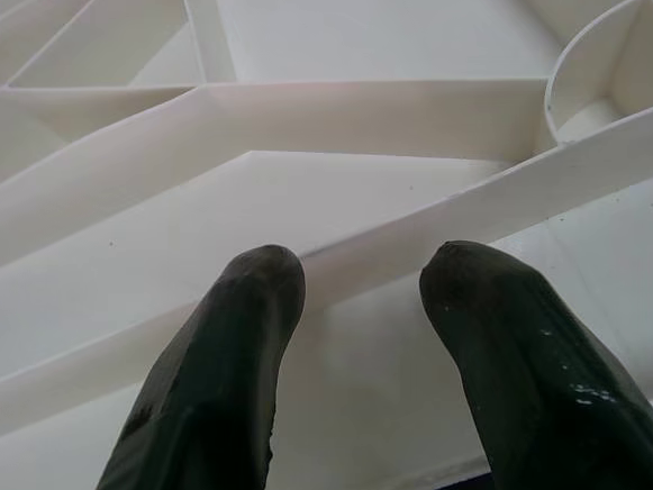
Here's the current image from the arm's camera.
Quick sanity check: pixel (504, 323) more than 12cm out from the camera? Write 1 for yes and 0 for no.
0
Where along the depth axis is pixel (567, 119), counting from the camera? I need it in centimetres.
12.6
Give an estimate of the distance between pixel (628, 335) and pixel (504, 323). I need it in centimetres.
5.9
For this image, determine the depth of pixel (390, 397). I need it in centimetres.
10.8
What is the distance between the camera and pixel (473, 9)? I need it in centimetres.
15.9
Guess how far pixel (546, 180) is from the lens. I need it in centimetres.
11.7
